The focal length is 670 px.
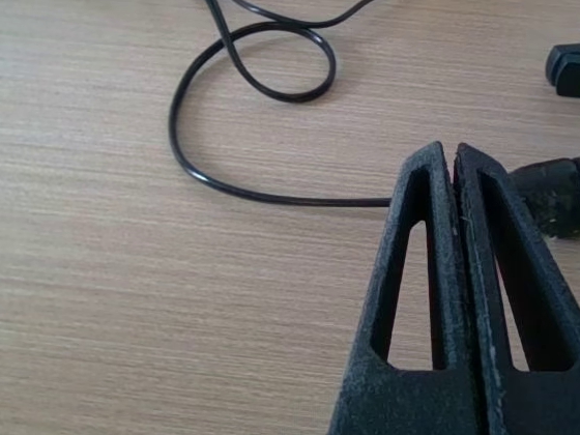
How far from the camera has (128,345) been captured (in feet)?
0.80

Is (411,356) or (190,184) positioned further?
(190,184)

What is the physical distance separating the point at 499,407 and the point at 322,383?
0.516 ft

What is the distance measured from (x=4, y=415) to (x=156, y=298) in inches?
2.32

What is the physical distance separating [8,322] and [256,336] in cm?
8.7

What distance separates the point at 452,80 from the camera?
33.7cm

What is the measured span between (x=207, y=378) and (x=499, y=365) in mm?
166

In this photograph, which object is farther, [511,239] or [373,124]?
[373,124]

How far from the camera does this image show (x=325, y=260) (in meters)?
0.26

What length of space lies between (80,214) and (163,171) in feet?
0.12

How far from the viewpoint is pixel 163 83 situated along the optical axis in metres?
0.34

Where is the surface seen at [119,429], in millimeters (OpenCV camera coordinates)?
(-52, 66, 222)

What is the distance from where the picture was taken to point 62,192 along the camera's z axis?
0.968 ft

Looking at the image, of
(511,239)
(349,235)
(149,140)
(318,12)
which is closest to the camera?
(511,239)

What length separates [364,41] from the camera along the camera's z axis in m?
0.36

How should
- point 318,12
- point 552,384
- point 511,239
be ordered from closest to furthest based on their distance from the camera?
point 552,384, point 511,239, point 318,12

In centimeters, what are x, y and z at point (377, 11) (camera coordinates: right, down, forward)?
(5.0, -11.9, 37.9)

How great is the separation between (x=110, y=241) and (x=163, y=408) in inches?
3.03

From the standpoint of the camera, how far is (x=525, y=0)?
0.38 metres

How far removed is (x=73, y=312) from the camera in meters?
0.25

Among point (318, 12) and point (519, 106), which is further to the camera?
point (318, 12)

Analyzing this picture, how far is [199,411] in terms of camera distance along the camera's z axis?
0.22m

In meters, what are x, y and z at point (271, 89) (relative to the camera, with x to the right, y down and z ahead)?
(-0.009, -0.063, 0.329)
